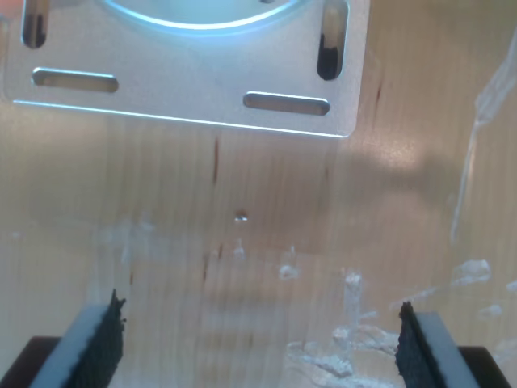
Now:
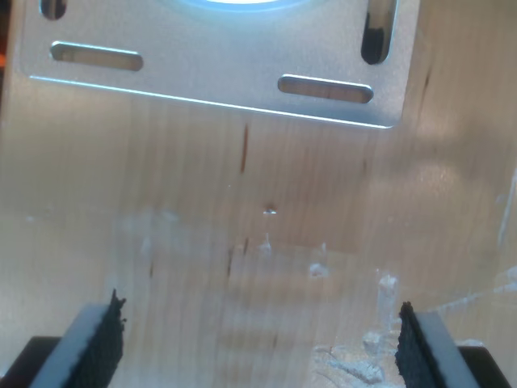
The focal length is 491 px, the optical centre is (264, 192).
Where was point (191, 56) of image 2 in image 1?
[163, 78]
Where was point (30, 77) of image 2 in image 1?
[13, 101]
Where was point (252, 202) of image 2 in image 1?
[224, 210]
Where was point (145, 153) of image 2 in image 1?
[122, 169]
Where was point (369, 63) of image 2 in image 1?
[325, 79]
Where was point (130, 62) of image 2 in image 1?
[106, 85]
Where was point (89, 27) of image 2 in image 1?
[68, 53]
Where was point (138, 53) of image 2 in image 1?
[114, 76]
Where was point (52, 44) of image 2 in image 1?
[33, 70]
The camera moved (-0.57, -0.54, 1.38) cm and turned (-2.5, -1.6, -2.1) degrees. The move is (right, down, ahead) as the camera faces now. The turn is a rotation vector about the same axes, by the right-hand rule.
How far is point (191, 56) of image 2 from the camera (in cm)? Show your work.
In image 1: (163, 78)
Lens distortion: small
Without the rotation = (163, 78) rotated by (2.5, 1.6, 2.1) degrees = (181, 52)
Disparity in x = 181 - 191 = -10 px
Pixels from centre = 181 - 264 = -83 px
Depth = (focal length × move right - pixels from centre × move ahead) / disparity = (491 × (-0.57) - (-83) × 1.38) / (-10) = (-279.87 - (-114.54)) / (-10) = -165.33 / (-10) = 16.5 cm
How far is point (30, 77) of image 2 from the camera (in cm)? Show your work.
In image 1: (13, 101)
Lens distortion: small
Without the rotation = (13, 101) rotated by (2.5, 1.6, 2.1) degrees = (32, 71)
Disparity in y = 71 - 77 = -6 px, too small to triangulate
Depth ≈ 17.0 cm
